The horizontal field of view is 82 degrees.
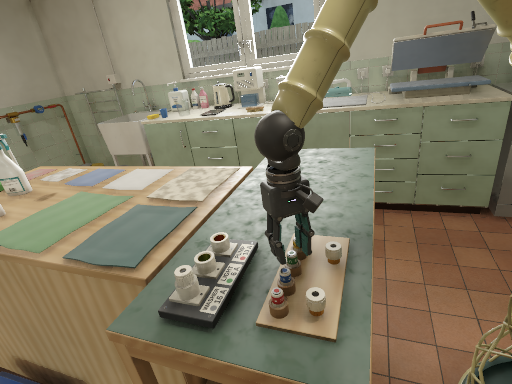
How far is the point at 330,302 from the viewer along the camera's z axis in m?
0.55

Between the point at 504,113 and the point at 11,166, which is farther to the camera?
the point at 504,113

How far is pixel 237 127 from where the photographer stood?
8.191 feet

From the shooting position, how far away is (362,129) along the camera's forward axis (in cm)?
216.2

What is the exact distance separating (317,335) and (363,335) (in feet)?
0.25

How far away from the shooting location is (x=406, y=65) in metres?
2.19

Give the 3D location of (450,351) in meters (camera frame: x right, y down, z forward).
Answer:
(0.856, 0.702, 1.306)

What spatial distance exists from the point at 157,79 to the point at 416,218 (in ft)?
9.51

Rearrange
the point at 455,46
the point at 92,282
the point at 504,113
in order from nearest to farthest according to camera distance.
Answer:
the point at 92,282, the point at 504,113, the point at 455,46

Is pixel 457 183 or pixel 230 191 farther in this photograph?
pixel 457 183

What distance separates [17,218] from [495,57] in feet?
10.13

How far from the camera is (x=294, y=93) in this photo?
472 millimetres

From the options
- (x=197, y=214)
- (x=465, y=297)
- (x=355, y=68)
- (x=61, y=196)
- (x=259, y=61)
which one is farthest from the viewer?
(x=259, y=61)

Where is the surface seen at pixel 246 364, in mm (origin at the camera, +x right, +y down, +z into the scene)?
(-15, 272, 469)

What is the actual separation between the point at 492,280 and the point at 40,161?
440.8 cm

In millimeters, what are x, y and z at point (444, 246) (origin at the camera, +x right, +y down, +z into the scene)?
(1229, 355, 1936)

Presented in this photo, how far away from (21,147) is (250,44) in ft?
9.19

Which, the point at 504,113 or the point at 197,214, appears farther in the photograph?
the point at 504,113

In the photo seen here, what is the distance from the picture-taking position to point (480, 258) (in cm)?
179.5

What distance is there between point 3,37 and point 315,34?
4117 millimetres

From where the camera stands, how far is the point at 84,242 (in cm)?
84.7

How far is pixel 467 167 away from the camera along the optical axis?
2.04 m

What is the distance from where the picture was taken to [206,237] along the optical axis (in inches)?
32.40
